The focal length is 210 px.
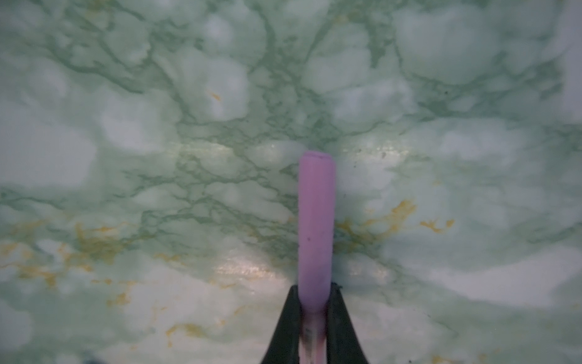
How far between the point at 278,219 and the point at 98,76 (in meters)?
0.087

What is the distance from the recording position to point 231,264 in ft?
0.328

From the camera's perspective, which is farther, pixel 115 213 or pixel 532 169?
pixel 115 213

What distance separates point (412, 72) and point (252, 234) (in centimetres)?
8.8

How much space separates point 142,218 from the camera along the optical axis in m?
0.100

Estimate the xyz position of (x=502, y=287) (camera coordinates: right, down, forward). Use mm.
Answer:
(97, 46, 87)

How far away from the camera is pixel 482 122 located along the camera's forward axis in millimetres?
71

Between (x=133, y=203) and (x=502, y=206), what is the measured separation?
15.8cm

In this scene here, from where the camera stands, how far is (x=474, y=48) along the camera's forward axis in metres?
0.066

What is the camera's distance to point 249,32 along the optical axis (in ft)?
0.246

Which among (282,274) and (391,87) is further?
(282,274)

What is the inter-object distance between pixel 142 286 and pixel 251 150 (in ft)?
0.283

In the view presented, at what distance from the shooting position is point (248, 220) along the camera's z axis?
0.306 ft

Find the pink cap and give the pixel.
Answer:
(317,228)

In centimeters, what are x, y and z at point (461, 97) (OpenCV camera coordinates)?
(6.3, -2.9, 7.0)

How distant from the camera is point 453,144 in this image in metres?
0.075

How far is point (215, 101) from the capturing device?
82 millimetres

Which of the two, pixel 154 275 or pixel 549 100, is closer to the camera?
pixel 549 100
